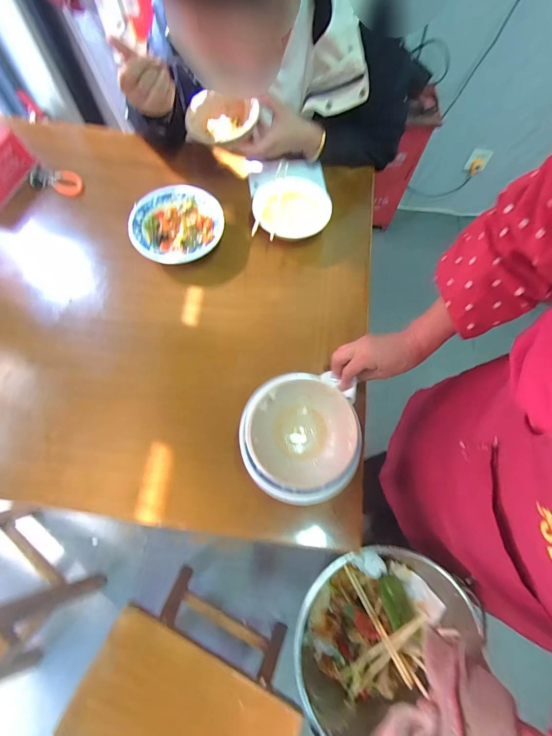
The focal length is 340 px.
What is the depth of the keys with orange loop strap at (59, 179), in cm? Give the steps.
Edges: (29, 174), (84, 188)
Actual span ≈ 11.7 cm
Apparent span = √((84 − 29)² + (188 − 174)²) = 57 px
Distance = focal length × actual span ÷ apparent span = 340 × 11.7 ÷ 57 = 69.8 cm
